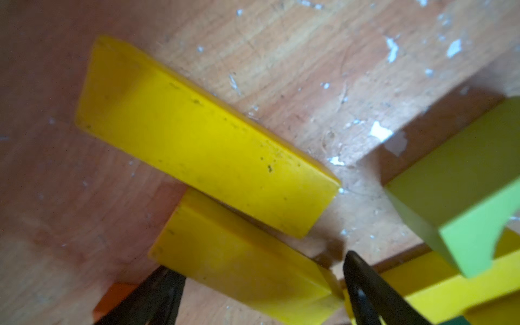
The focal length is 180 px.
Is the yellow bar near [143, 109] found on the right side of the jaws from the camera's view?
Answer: no
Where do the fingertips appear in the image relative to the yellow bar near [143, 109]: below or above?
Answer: below
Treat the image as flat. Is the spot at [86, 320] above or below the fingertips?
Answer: below
